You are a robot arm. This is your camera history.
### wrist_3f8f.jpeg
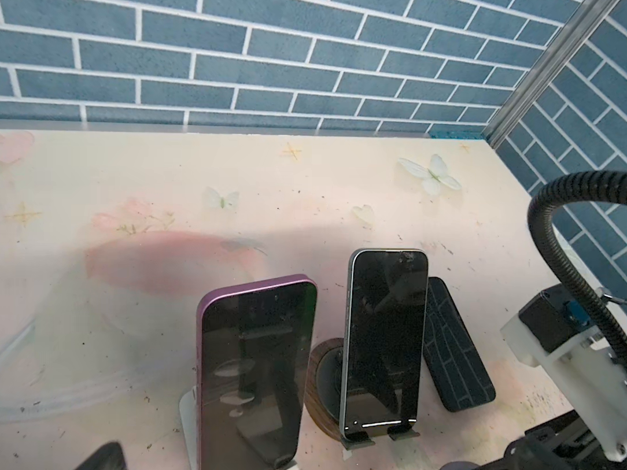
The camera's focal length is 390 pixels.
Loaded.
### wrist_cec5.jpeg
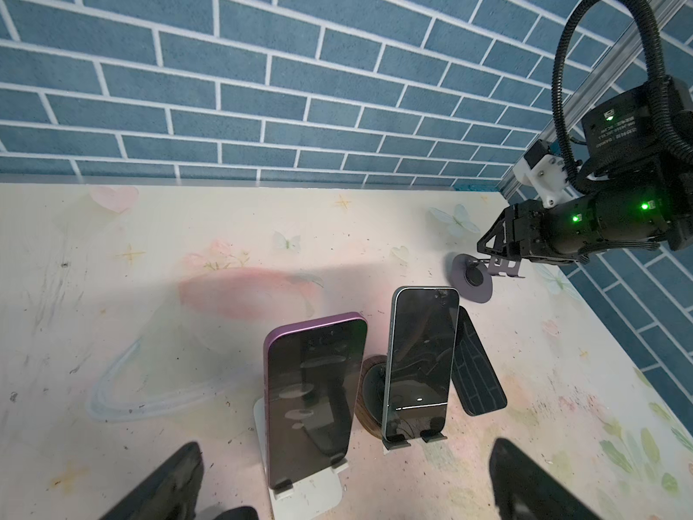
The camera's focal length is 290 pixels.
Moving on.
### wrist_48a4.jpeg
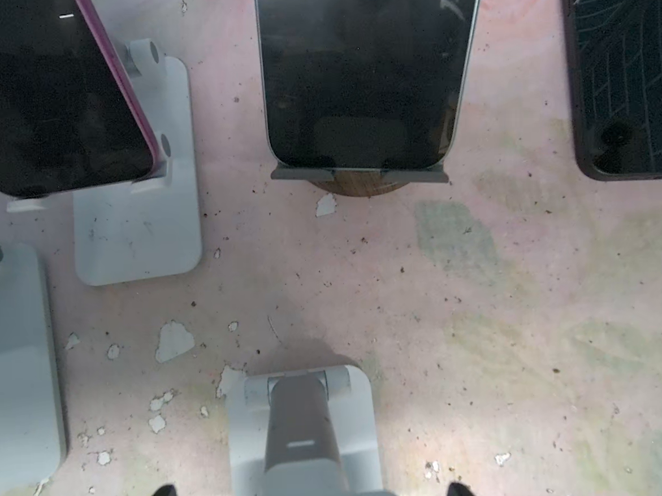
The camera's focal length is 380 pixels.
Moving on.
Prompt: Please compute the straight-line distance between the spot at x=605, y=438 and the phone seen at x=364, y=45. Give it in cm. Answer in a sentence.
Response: The distance separating the spot at x=605, y=438 and the phone seen at x=364, y=45 is roughly 18.3 cm.

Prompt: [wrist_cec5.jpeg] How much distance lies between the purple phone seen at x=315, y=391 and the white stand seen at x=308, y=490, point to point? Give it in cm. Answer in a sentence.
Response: The distance of the purple phone seen at x=315, y=391 from the white stand seen at x=308, y=490 is about 13.6 cm.

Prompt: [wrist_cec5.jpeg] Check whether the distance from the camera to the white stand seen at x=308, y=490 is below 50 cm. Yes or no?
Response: Yes.

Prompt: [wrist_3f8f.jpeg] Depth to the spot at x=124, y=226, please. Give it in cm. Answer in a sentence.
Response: The image puts the spot at x=124, y=226 at a depth of 40.1 cm.

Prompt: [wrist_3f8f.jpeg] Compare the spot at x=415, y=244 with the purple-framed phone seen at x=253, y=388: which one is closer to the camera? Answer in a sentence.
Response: From the camera's viewpoint, the closer of the spot at x=415, y=244 and the purple-framed phone seen at x=253, y=388 is the purple-framed phone seen at x=253, y=388.

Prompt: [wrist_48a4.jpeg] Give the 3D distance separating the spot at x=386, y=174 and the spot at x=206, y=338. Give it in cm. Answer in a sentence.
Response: The spot at x=386, y=174 and the spot at x=206, y=338 are 11.1 cm apart.

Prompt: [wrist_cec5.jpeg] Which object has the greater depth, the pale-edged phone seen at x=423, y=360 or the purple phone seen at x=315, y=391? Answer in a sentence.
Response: Of the pale-edged phone seen at x=423, y=360 and the purple phone seen at x=315, y=391, the camera is farther from the pale-edged phone.

